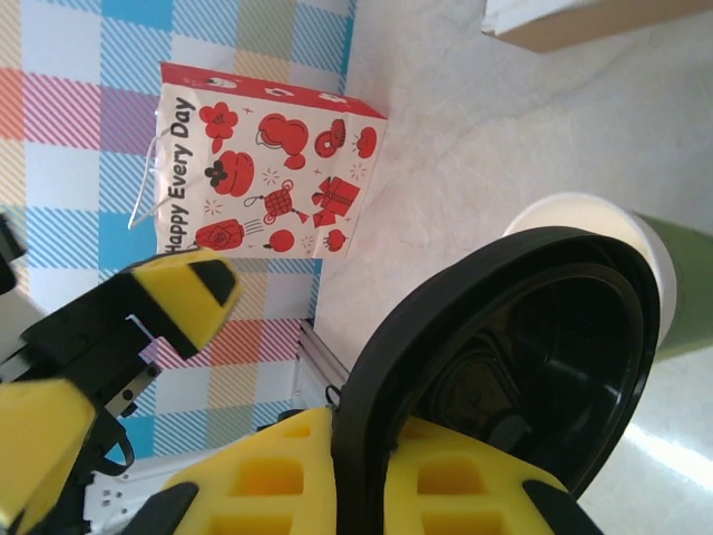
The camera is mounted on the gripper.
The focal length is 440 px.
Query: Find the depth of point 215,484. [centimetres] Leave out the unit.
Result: 6.4
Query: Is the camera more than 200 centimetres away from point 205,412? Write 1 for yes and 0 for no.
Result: 0
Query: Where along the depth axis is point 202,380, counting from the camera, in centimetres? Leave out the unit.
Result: 76.6
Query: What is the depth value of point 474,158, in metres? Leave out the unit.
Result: 0.411
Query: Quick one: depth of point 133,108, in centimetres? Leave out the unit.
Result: 61.5
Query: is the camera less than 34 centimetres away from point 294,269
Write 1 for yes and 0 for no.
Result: 0
